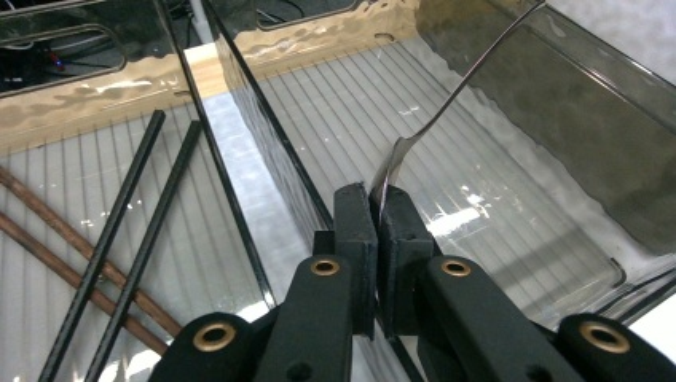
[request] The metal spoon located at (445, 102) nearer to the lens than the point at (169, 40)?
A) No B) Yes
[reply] A)
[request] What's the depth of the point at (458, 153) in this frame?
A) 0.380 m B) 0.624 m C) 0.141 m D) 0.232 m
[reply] D)
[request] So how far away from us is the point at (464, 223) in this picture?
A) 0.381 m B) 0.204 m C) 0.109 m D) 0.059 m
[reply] B)
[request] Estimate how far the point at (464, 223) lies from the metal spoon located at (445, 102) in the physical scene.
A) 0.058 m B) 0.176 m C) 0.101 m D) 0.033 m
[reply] C)
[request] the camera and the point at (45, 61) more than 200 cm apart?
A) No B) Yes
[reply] A)
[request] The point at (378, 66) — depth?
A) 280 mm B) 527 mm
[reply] A)
